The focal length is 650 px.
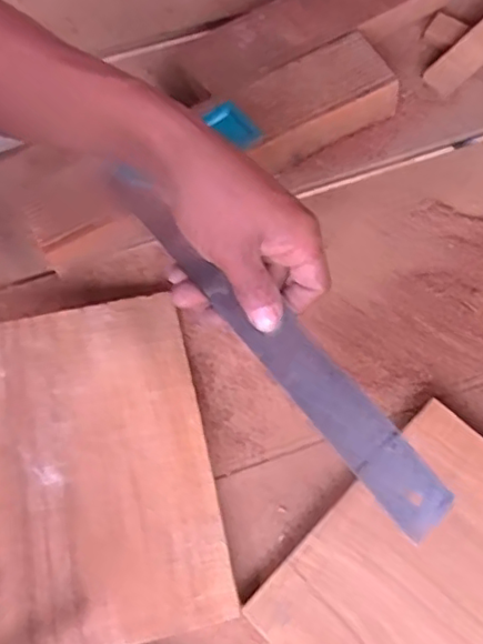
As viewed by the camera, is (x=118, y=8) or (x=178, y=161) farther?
(x=118, y=8)

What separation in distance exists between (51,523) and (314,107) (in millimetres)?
355

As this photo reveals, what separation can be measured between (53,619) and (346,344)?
0.863 feet

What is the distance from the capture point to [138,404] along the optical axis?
0.47 m

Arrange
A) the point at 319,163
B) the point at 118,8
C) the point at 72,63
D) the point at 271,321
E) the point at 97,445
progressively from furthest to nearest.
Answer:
the point at 118,8
the point at 319,163
the point at 97,445
the point at 271,321
the point at 72,63

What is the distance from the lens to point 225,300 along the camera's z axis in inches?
16.29

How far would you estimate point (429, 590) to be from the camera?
1.374 ft

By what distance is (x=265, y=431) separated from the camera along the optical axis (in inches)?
18.65

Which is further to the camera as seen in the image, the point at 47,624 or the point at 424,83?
the point at 424,83

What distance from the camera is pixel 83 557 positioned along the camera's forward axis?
1.399 feet

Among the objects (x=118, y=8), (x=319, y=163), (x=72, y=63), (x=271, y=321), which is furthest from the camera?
(x=118, y=8)

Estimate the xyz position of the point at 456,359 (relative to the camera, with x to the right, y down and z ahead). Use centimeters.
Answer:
(16.1, 2.7, 48.2)

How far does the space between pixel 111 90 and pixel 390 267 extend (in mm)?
261

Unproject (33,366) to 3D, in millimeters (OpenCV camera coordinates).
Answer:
(-147, 31, 467)

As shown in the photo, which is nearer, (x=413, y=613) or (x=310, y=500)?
(x=413, y=613)

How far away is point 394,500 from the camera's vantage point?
1.242ft

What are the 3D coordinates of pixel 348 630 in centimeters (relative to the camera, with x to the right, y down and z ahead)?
(6.6, 18.8, 41.5)

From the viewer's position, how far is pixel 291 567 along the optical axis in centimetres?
43.0

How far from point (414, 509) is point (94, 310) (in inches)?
10.38

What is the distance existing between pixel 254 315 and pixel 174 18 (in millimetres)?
371

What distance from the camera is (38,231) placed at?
490 mm

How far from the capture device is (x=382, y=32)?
1.871 ft

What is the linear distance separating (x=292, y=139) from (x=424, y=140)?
0.412ft
